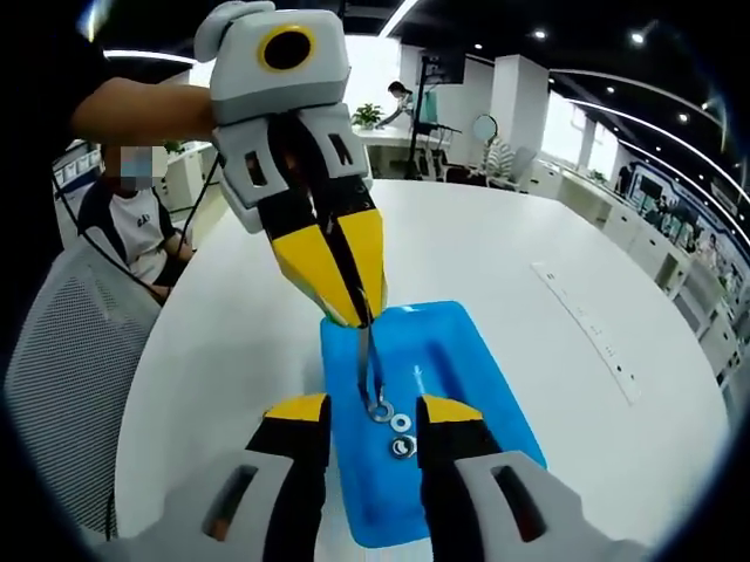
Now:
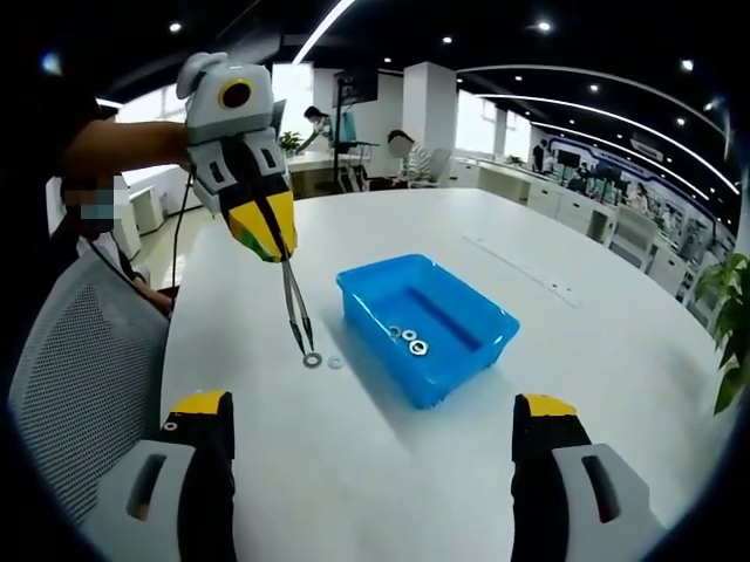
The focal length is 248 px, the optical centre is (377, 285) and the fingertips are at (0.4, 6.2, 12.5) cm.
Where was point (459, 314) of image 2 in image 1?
[477, 397]
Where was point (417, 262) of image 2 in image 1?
[453, 312]
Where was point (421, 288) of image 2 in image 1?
[447, 346]
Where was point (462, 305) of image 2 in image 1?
[482, 386]
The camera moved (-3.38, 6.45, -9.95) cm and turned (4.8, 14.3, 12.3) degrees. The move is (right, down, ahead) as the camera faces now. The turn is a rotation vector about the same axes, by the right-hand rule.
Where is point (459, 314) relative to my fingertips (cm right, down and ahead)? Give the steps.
Same point in image 1: (477, 397)
Lens distortion: too large to triangulate
Depth: about 27.5 cm
Right of the camera: about 9.6 cm
Down from the camera: about 3.3 cm
From the fingertips = (right, down, depth) - fingertips = (9.6, 3.3, 27.5) - (0.4, 6.2, 12.5) = (9.2, -2.9, 15.0) cm
Would closing now pinch that exact spot? no
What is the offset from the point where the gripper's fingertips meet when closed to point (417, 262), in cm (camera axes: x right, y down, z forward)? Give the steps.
Same point in image 1: (453, 312)
Lens distortion: small
Corrected for the turn = (453, 312) rotated by (-4.8, -14.3, -12.3) degrees = (396, 322)
Shift in y = 322 - 262 = 60 px
Pixels from centre = 322 - 285 = 37 px
Depth = (focal length * move down - pixels from centre * move ahead) / shift = (248 * 6.45 - 37 * (-9.95)) / 60 = (1599.6 - (-368.15)) / 60 = 1967.75 / 60 = 32.8 cm
Right of the camera = (x - centre x) * depth / focal length = (417 - 377) * 32.8 / 248 = 5.3 cm
Down from the camera = (y - centre y) * depth / focal length = (262 - 285) * 32.8 / 248 = -3.0 cm
From the fingertips = (right, down, depth) - fingertips = (5.3, -3.0, 32.8) - (0.4, 6.2, 12.5) = (4.9, -9.2, 20.3) cm
Would closing now pinch that exact spot? no
